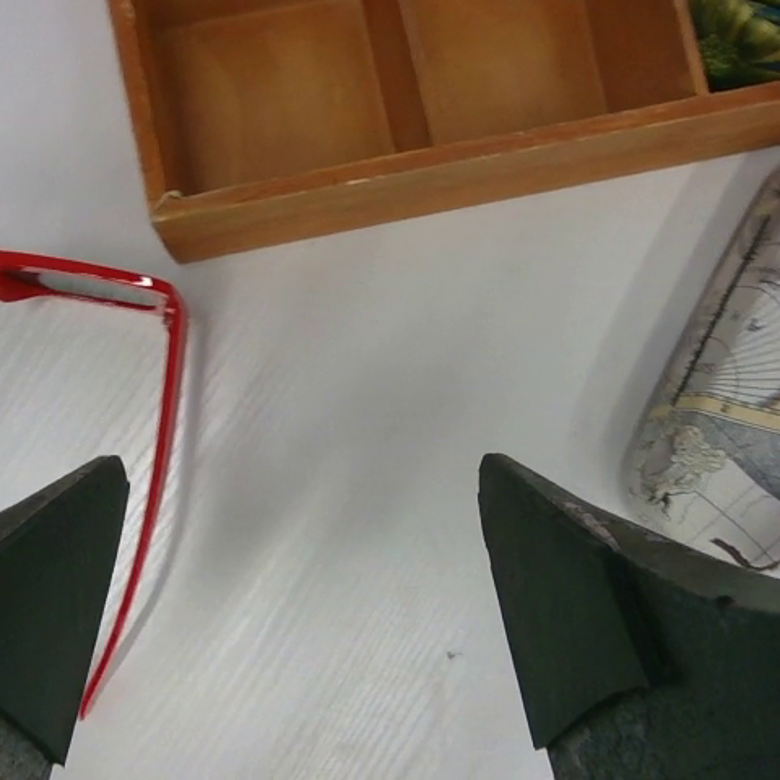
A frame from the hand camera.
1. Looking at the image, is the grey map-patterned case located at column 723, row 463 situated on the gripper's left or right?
right
